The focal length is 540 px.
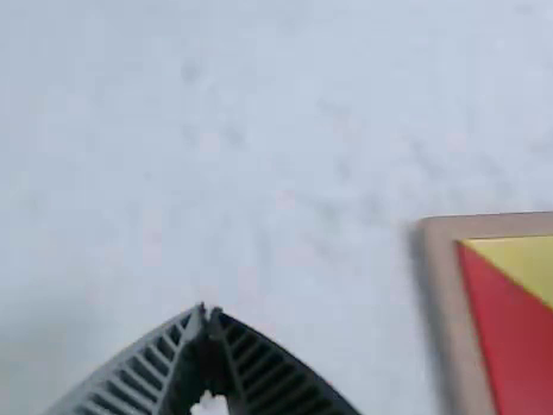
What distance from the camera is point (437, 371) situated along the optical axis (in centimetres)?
18.6

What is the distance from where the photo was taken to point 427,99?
22.2cm

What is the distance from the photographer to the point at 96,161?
0.199 meters

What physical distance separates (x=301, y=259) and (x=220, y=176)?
0.142ft

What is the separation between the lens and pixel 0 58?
20.8 cm

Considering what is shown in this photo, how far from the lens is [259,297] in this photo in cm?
19.0

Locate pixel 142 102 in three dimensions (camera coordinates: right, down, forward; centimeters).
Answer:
(-5.2, -4.1, 20.8)

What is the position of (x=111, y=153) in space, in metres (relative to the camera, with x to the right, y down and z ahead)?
(-0.062, -0.020, 0.201)

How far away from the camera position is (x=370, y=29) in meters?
0.229

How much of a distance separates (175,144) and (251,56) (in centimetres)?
4.9

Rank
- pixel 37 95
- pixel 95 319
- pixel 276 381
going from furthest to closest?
pixel 37 95
pixel 95 319
pixel 276 381

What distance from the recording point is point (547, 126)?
0.731 ft

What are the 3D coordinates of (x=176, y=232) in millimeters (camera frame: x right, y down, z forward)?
(-36, 9, 194)

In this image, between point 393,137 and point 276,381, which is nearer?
point 276,381

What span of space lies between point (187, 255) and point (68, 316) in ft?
0.152

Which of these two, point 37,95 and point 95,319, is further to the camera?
point 37,95

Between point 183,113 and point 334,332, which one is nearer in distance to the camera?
point 334,332

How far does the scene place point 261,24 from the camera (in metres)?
0.225

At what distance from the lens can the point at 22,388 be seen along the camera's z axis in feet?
0.570

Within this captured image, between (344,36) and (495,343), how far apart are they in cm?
13.0

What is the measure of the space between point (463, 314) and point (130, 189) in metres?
0.124

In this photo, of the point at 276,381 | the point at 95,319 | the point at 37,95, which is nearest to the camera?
the point at 276,381

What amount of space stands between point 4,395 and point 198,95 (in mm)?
129
